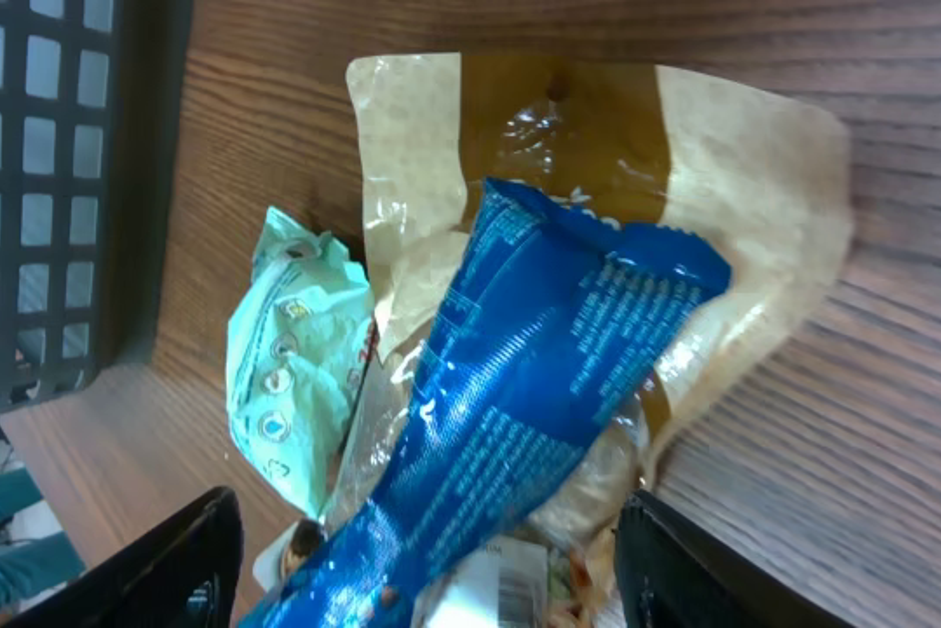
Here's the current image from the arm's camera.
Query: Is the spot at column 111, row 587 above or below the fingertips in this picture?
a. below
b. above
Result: a
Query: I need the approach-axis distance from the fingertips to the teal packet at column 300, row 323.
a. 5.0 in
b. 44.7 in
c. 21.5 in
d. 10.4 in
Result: a
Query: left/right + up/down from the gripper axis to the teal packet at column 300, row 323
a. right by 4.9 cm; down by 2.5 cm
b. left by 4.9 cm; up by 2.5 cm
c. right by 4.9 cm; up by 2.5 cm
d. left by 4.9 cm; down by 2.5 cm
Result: d
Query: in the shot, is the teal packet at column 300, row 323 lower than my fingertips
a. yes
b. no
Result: b
